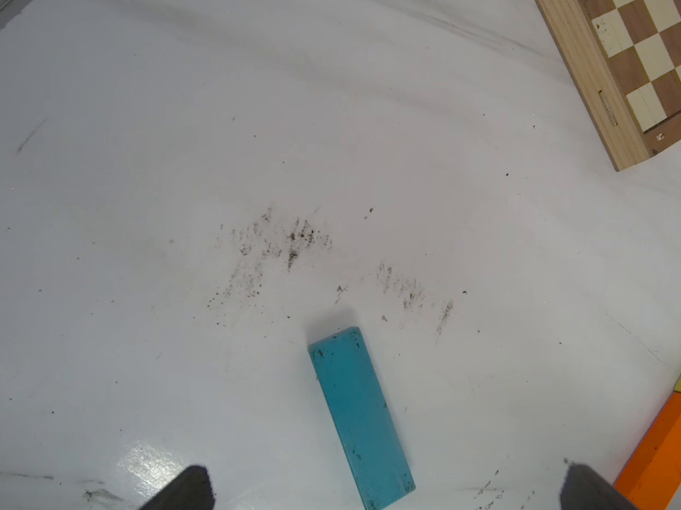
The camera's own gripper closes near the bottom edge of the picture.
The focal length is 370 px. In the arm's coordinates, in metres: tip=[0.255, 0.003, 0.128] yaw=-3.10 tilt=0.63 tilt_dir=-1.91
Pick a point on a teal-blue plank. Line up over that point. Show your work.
Teal-blue plank: at (340, 357)
Spot straight below the gripper: (339, 404)
Gap right in the image ≈ 0.001 m
Gap up in the image ≈ 0.022 m
Image right, in the arm's axes = (cos(yaw), sin(yaw)) = (cos(-3.10), sin(-3.10)) = (-0.999, -0.042)
Image up, in the arm's axes = (-sin(yaw), cos(yaw)) = (0.042, -0.999)
Move = gap right × image right + gap up × image up = 0.001 × (-0.999, -0.042) + 0.022 × (0.042, -0.999) = (0.000, -0.022) m
New position = tip + move = (0.255, 0.003) + (0.000, -0.022) = (0.255, -0.019) m
Distance to move = √(0.000² + (-0.022)²) = 0.022 m
Lined up already (within 0.02 m)? 0.022 ≥ 0.02, so no
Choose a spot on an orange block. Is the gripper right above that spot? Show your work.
Orange block: at (669, 448)
Spot straight below the gripper: (339, 404)
Gap right in the image ≈ 0.221 m
Gap up in the image ≈ -0.040 m
Image right, in the arm's axes = (cos(yaw), sin(yaw)) = (cos(-3.10), sin(-3.10)) = (-0.999, -0.042)
Image up, in the arm's axes = (-sin(yaw), cos(yaw)) = (0.042, -0.999)
Move = gap right × image right + gap up × image up = 0.221 × (-0.999, -0.042) + (-0.040) × (0.042, -0.999) = (-0.222, 0.031) m
New position = tip + move = (0.255, 0.003) + (-0.222, 0.031) = (0.033, 0.034) m
Distance to move = √((-0.222)² + 0.031²) = 0.224 m
Lined up (within 0.02 m)? 0.224 ≥ 0.02, so no
